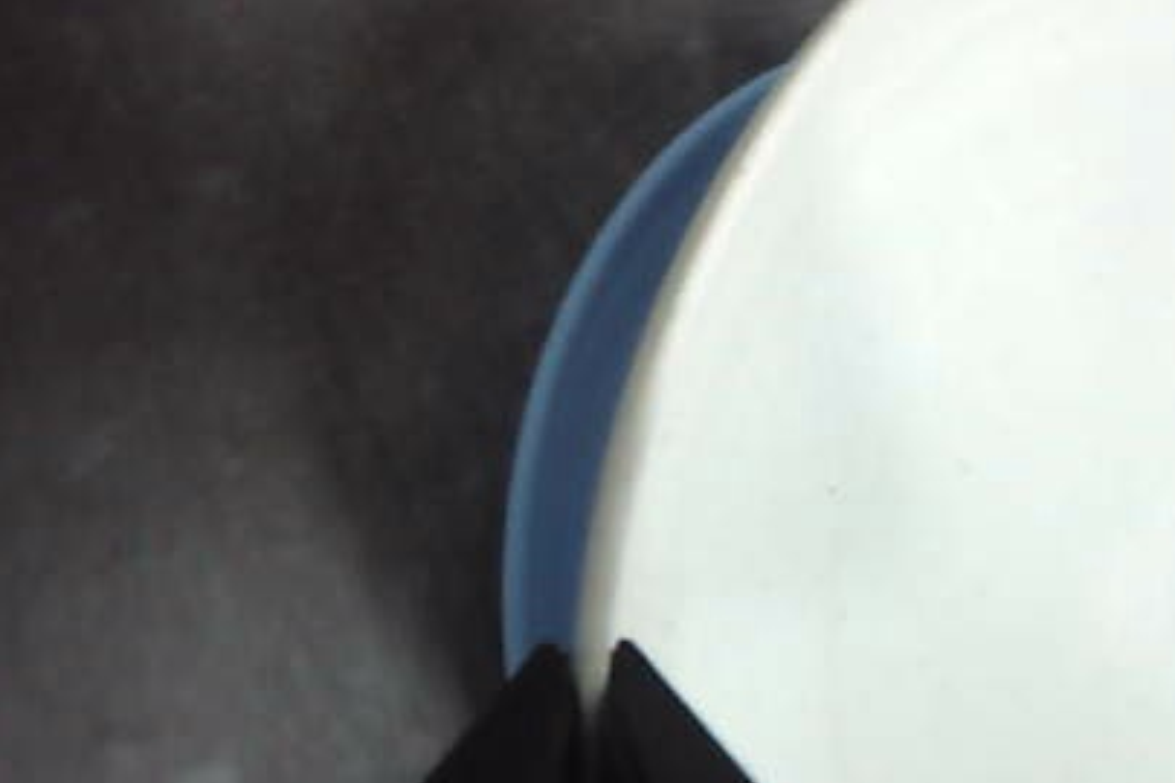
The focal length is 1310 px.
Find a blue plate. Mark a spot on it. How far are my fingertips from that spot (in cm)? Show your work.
Where the fingertips would meet: at (600, 683), depth ≈ 12.3 cm
Blue plate: at (578, 381), depth ≈ 21.0 cm
Forward = object depth − fingertip depth = 21.0 − 12.3 = 8.7 cm
Right of the fingertips ≈ -0.3 cm
Down from the fingertips ≈ -2.7 cm
Total distance = √(forward² + right² + down²) = √(8.7² + (-0.3)² + (-2.7)²) = 9.1 cm
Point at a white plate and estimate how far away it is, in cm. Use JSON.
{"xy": [1048, 494], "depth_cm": 15.8}
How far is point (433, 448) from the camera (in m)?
0.22
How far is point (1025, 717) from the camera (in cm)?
15.8
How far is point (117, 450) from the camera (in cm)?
19.5
